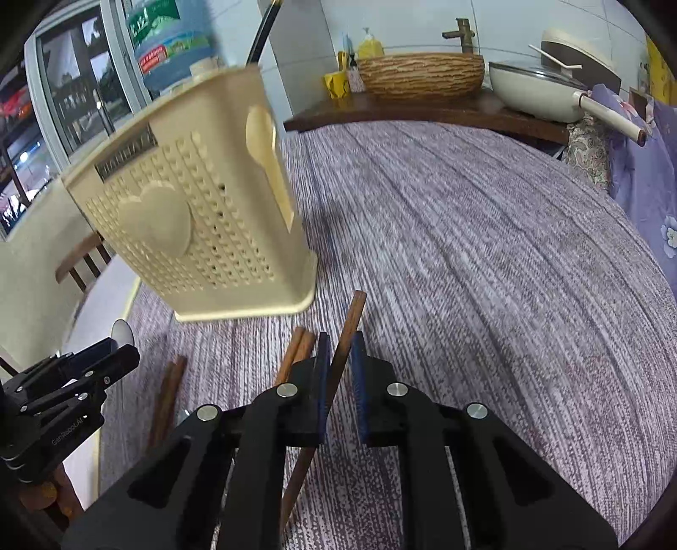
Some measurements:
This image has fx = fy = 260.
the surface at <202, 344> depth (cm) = 18
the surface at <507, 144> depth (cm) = 31
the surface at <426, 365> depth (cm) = 14
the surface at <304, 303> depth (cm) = 18
